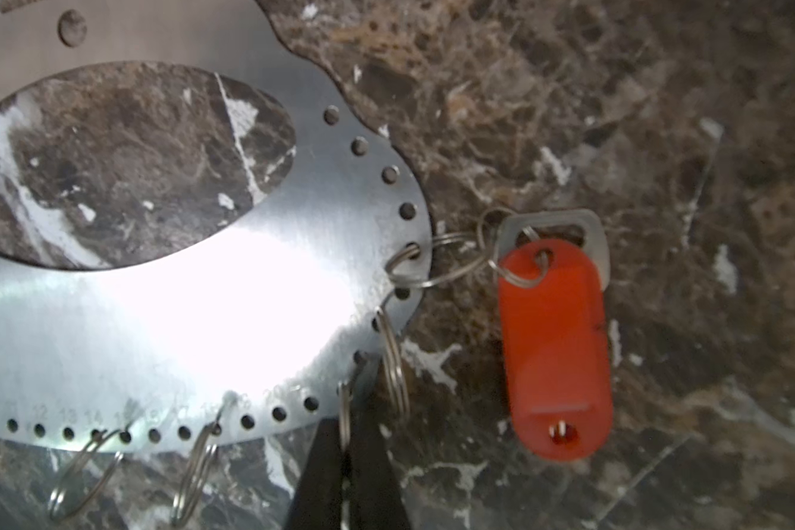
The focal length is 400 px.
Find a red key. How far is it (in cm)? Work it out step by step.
Pixel: (552, 348)
Edges: (545, 238), (566, 461)
Size in pixels = √((566 - 545)² + (461 - 238)²) = 224 px
Physical size ≈ 4.9 cm
Depth = focal length × physical size / size in pixels = 400 × 4.9 / 224 = 8.8 cm
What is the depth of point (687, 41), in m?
0.084
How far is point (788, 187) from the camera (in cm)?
8.4
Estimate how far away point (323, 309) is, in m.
0.103
